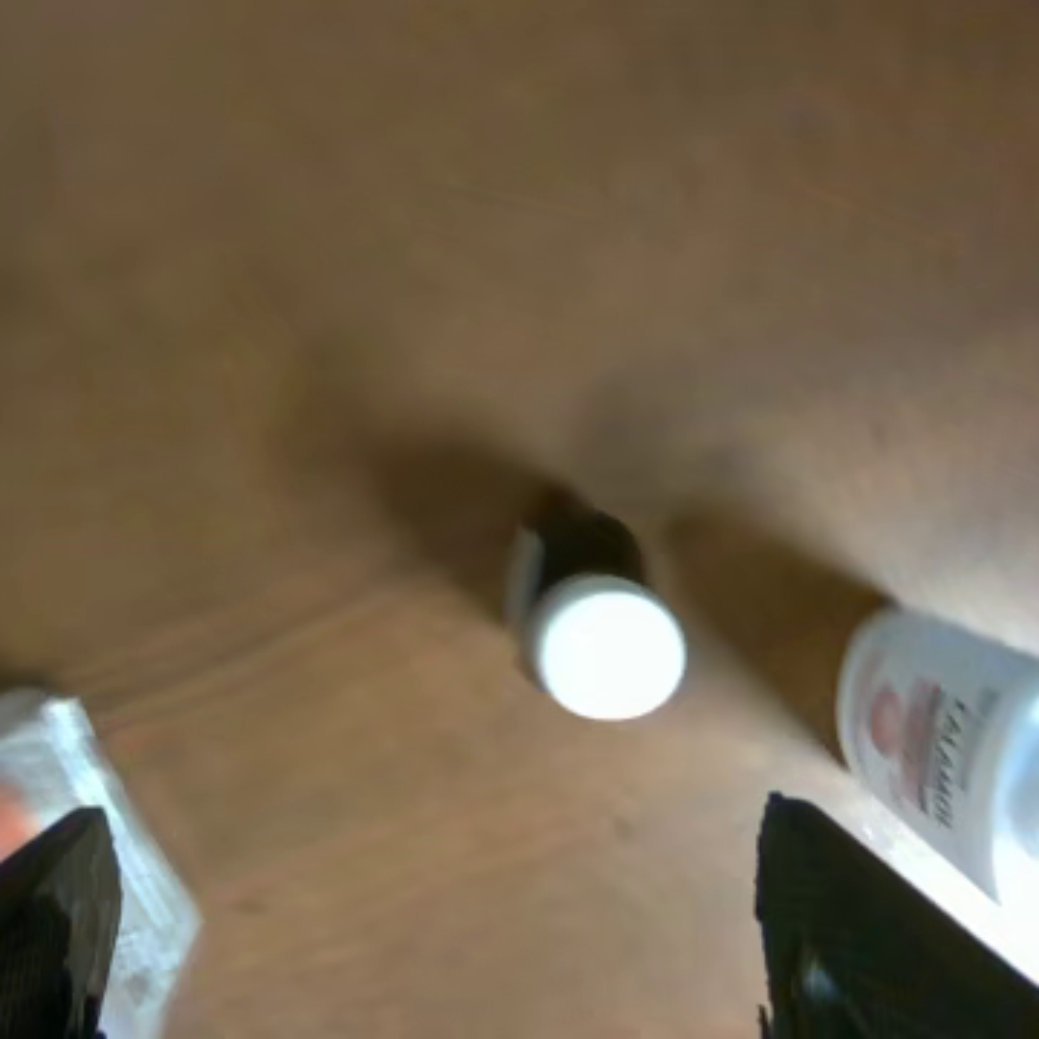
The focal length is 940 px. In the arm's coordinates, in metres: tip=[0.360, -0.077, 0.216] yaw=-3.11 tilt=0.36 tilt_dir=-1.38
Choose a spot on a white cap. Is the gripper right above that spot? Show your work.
White cap: at (604, 639)
Spot straight below the gripper: (446, 572)
Error right in the picture ~ 0.036 m
Error up in the picture ~ 0.000 m
Picture right, in the arm's axes = (cos(yaw), sin(yaw)) = (cos(-3.11), sin(-3.11)) = (-1.000, -0.032)
Picture up, in the arm's axes = (-sin(yaw), cos(yaw)) = (0.032, -1.000)
Move = error right * picture right + error up * picture up = 0.036 * (-1.000, -0.032) + 0.000 * (0.032, -1.000) = (-0.036, -0.001) m
Target = tip + move = (0.360, -0.077) + (-0.036, -0.001) = (0.324, -0.078) m
Length of the move = sqrt((-0.036)**2 + (-0.001)**2) = 0.036 m
Lined up (within 0.02 m)? 0.036 >= 0.02, so no
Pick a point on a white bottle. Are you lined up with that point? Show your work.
White bottle: at (982, 740)
Spot straight below the gripper: (446, 572)
Error right in the picture ~ 0.132 m
Error up in the picture ~ -0.028 m
Picture right, in the arm's axes = (cos(yaw), sin(yaw)) = (cos(-3.11), sin(-3.11)) = (-1.000, -0.032)
Picture up, in the arm's axes = (-sin(yaw), cos(yaw)) = (0.032, -1.000)
Move = error right * picture right + error up * picture up = 0.132 * (-1.000, -0.032) + (-0.028) * (0.032, -1.000) = (-0.133, 0.024) m
Target = tip + move = (0.360, -0.077) + (-0.133, 0.024) = (0.227, -0.053) m
Length of the move = sqrt((-0.133)**2 + 0.024**2) = 0.135 m
Lined up (within 0.02 m)? 0.135 >= 0.02, so no
